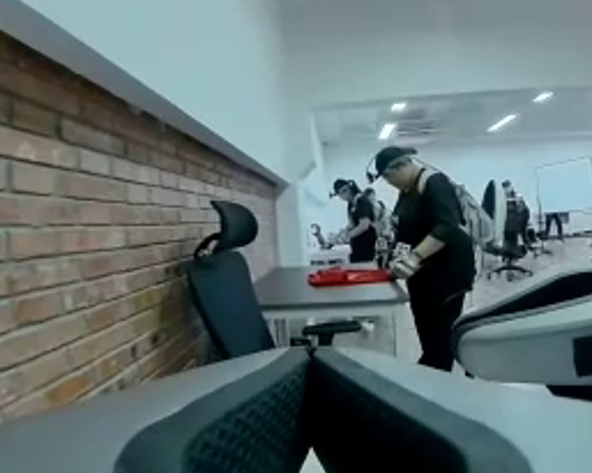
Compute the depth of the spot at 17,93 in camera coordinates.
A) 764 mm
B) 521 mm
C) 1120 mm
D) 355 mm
B
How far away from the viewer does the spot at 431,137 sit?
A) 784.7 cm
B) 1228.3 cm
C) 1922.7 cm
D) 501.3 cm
D
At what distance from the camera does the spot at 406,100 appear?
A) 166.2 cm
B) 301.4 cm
B
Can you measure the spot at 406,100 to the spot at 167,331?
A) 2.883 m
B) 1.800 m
A
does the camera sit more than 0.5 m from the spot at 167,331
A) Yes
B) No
A
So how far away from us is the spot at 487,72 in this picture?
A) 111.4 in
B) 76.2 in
A
